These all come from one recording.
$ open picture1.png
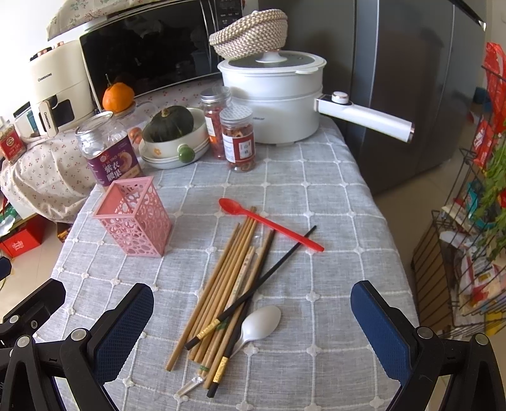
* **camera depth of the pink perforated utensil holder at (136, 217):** 0.266 metres
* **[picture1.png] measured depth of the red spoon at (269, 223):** 0.350 metres
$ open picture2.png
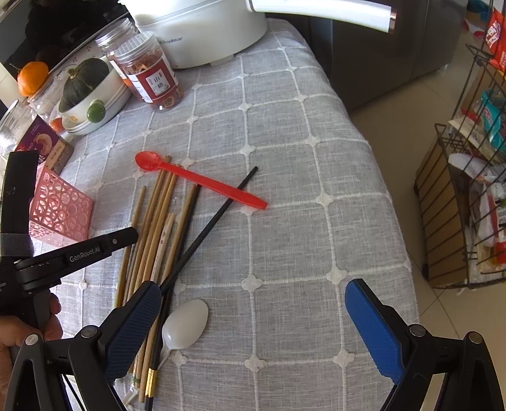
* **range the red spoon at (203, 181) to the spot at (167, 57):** 0.245 metres
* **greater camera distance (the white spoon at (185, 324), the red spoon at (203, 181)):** The red spoon
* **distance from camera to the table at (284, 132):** 0.250 metres
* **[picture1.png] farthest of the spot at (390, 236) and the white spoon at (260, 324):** The spot at (390, 236)
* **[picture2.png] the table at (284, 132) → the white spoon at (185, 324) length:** 0.223 metres
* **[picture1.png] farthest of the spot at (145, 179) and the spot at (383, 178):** The spot at (383, 178)
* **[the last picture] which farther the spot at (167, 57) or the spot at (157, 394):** The spot at (167, 57)
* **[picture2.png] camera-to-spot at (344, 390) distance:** 0.137 metres
